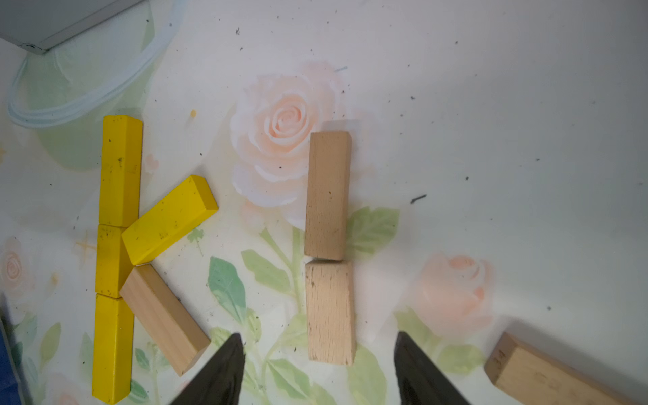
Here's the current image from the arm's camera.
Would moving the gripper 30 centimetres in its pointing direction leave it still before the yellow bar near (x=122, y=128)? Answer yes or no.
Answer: no
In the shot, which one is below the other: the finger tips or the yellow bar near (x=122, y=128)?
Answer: the finger tips
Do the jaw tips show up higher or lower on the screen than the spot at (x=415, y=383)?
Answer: higher
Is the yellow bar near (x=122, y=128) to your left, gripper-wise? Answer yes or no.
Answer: yes
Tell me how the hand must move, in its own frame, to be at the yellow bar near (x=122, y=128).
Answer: left: 16.8 centimetres, up: 6.1 centimetres and forward: 13.8 centimetres
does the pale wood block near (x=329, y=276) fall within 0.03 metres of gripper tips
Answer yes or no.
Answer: no
